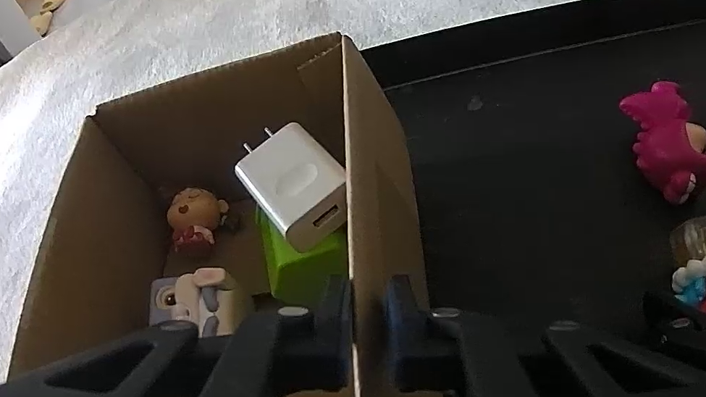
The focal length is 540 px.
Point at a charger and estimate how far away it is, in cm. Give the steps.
Location: (291, 183)
Edge pixels: (265, 140), (334, 231)
Apparent size = √((334 − 265)² + (231 − 140)²) = 114 px
Actual size ≈ 5.0 cm
Depth = focal length × actual size ÷ apparent size = 540 × 5.0 ÷ 114 = 23.7 cm
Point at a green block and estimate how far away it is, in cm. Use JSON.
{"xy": [304, 266], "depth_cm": 22.4}
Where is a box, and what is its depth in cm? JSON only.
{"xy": [369, 198], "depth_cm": 18.9}
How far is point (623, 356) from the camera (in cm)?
8.2
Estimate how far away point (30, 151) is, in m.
0.483
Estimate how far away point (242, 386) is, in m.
0.073
